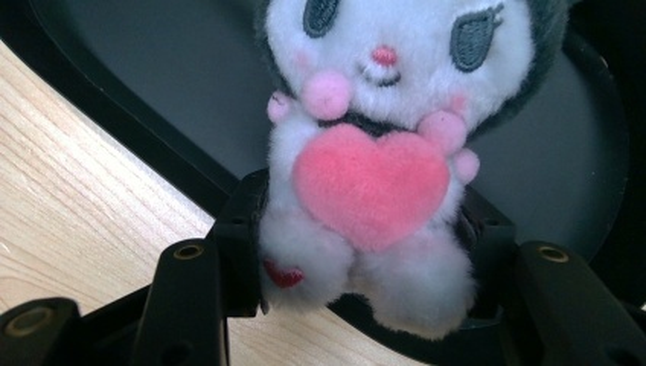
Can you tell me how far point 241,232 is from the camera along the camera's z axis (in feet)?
0.239

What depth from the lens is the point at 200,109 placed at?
0.142 metres

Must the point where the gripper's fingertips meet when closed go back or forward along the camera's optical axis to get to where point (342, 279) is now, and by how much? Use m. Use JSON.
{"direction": "back", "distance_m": 0.038}

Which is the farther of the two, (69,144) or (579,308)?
(69,144)

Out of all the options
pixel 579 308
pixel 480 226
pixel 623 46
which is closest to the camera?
pixel 579 308

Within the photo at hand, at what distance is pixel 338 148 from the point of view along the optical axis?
70 mm

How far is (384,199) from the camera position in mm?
69

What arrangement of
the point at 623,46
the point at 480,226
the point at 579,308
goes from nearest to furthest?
1. the point at 579,308
2. the point at 480,226
3. the point at 623,46

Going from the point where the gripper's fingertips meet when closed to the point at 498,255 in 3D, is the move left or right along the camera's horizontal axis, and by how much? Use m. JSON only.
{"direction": "right", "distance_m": 0.031}

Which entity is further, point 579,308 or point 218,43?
point 218,43

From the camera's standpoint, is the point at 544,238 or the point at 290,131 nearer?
the point at 290,131

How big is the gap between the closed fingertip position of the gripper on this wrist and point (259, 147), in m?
0.052

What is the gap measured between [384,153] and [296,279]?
0.034m

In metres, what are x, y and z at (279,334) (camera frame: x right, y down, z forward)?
(-0.019, 0.069, 0.150)

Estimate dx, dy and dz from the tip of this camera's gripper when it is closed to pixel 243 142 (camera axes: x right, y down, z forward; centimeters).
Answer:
(-4.3, -2.4, 3.1)

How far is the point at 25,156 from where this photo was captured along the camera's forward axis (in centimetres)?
14.2

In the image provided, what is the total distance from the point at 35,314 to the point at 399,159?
71 millimetres

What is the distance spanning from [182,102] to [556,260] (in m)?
0.140

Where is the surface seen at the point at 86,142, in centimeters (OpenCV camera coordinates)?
(-10.2, -1.7, 14.2)

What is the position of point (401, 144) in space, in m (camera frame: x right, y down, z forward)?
(0.017, -0.008, 0.070)

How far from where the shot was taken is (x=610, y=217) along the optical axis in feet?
0.482

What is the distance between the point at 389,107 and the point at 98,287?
0.150 m

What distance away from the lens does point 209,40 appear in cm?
13.9

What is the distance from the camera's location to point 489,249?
0.242 ft

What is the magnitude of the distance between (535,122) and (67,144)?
204 mm

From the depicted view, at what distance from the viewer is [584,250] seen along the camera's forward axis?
149 mm

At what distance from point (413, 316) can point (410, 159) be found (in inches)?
1.30
